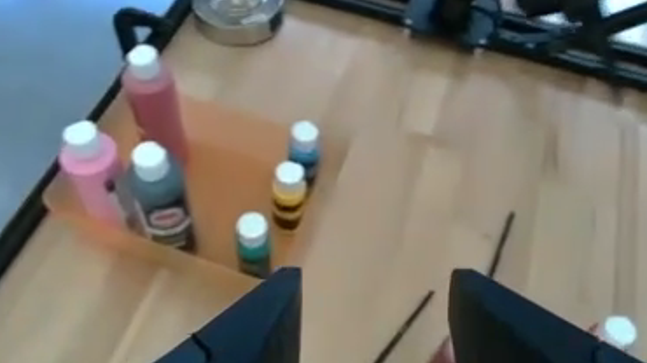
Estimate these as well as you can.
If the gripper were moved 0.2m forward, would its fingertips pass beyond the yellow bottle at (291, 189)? No.
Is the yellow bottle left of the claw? Yes.
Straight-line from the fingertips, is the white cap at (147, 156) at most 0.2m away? No.
